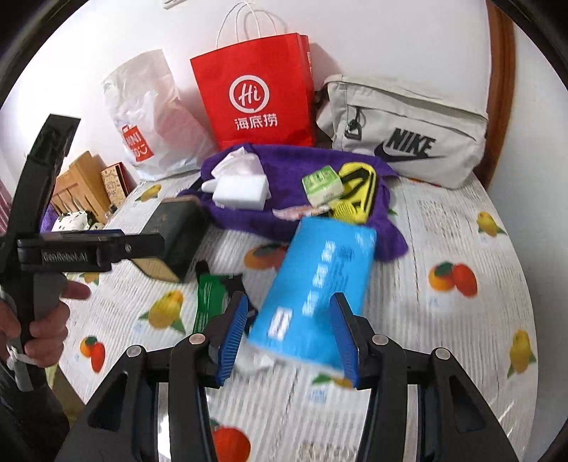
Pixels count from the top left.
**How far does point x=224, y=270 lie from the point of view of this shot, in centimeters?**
I'd estimate 29.0 cm.

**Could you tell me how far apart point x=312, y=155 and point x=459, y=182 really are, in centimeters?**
About 31.3 cm.

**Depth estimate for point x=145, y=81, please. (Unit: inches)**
It's roughly 11.2 in from the lens.

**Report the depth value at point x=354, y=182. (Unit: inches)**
The depth is 12.3 in.

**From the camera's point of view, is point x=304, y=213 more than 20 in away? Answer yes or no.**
no

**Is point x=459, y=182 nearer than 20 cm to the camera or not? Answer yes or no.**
no

